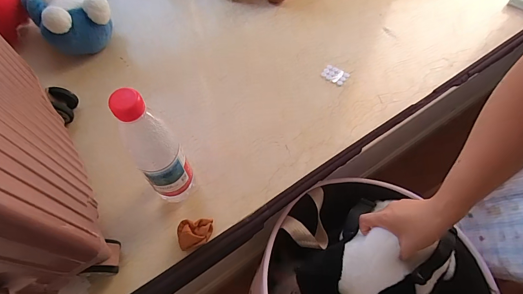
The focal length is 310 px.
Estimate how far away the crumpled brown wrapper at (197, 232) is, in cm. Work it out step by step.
Endpoints: (176, 232), (212, 232)
Actual span ≈ 5.3 cm
Span in the image = 212 - 176 = 36 px
Depth = focal length * actual span / span in the image = 310 * 5.3 / 36 = 45.6 cm
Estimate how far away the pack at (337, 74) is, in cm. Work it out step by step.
Endpoints: (323, 69), (346, 80)
Actual span ≈ 4.9 cm
Span in the image = sqrt((346 - 323)^2 + (80 - 69)^2) = 25 px
Depth = focal length * actual span / span in the image = 310 * 4.9 / 25 = 60.8 cm
